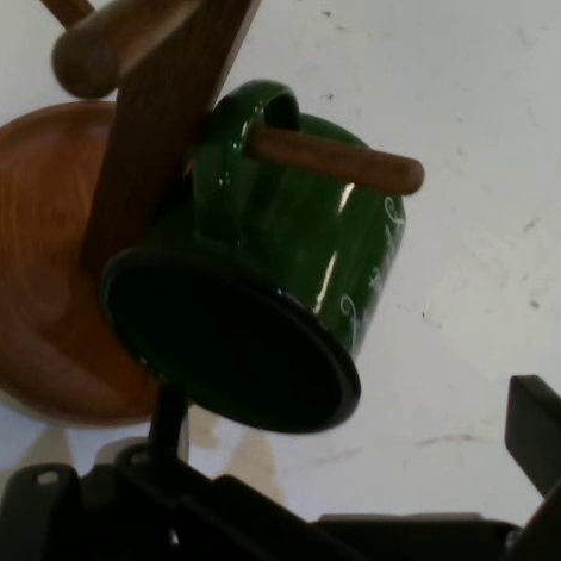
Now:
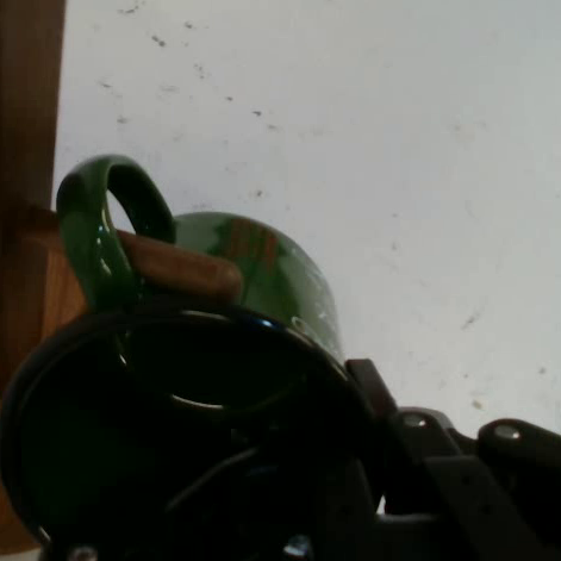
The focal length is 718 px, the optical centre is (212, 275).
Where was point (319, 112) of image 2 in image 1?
[388, 13]
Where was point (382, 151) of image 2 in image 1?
[449, 55]
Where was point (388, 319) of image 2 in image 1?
[453, 222]
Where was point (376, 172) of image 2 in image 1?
[443, 75]
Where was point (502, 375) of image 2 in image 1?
[558, 276]
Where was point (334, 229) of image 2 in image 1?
[402, 133]
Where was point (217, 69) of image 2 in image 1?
out of view
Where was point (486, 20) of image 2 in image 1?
out of view
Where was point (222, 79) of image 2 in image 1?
out of view
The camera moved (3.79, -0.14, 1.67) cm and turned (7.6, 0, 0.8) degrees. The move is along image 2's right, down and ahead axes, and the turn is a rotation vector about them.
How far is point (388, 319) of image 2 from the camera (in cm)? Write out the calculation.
Match in image 1: (453, 222)
Lens distortion: small
Corrected for the turn = (453, 222) rotated by (-7.6, 0, -0.8) degrees = (453, 314)
Shift in x = 453 - 388 = 65 px
Pixels from centre = 453 - 212 = 241 px
Depth = (focal length × move right - pixels from centre × move ahead) / shift = (718 × 3.79 - 241 × 1.67) / 65 = (2721.22 - 402.47) / 65 = 2318.75 / 65 = 35.7 cm
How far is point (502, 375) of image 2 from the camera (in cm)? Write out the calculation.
Match in image 1: (558, 276)
Lens distortion: small
Corrected for the turn = (558, 276) rotated by (-7.6, 0, -0.8) degrees = (562, 367)
Shift in x = 562 - 502 = 60 px
Pixels from centre = 562 - 212 = 350 px
Depth = (focal length × move right - pixels from centre × move ahead) / shift = (718 × 3.79 - 350 × 1.67) / 60 = (2721.22 - 584.5) / 60 = 2136.72 / 60 = 35.6 cm
